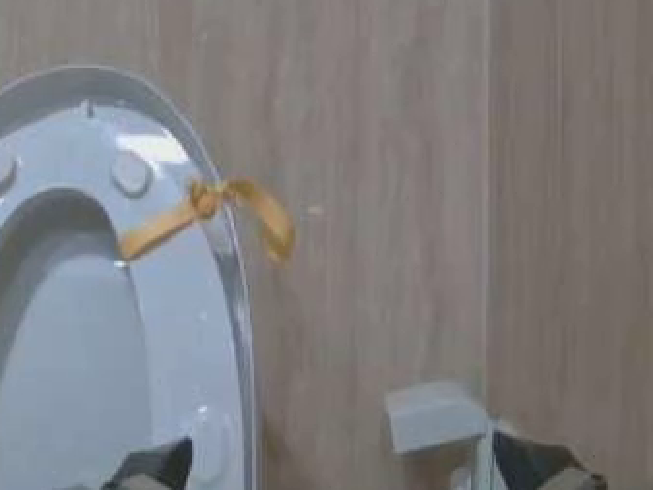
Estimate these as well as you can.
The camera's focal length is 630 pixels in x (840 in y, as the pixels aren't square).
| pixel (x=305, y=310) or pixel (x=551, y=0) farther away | pixel (x=305, y=310) |
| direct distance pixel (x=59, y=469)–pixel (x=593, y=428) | 47.6 centimetres |
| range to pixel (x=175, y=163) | 59.2 centimetres |
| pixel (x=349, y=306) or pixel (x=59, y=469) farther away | pixel (x=349, y=306) |
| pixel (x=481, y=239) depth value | 83.6 centimetres |
